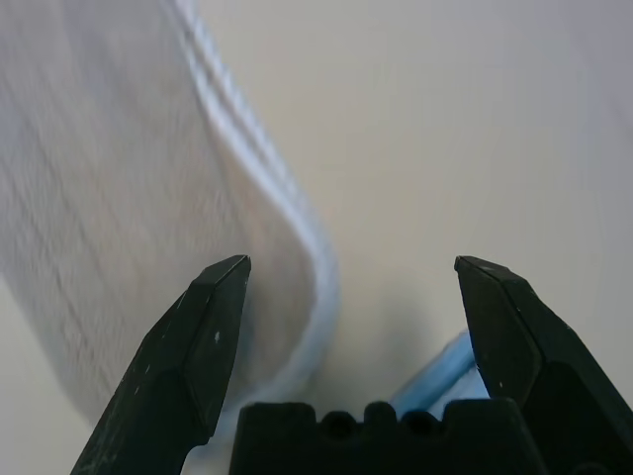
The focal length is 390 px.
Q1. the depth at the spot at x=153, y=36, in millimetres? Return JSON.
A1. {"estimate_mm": 171}

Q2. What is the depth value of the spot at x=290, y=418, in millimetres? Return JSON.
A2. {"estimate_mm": 63}

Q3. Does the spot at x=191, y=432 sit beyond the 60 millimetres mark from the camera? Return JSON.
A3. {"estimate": true}

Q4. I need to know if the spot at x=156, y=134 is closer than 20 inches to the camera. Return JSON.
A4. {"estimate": true}

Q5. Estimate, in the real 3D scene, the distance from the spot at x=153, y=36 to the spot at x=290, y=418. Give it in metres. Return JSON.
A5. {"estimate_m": 0.172}

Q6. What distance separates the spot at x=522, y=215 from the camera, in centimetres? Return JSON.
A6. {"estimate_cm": 25.7}

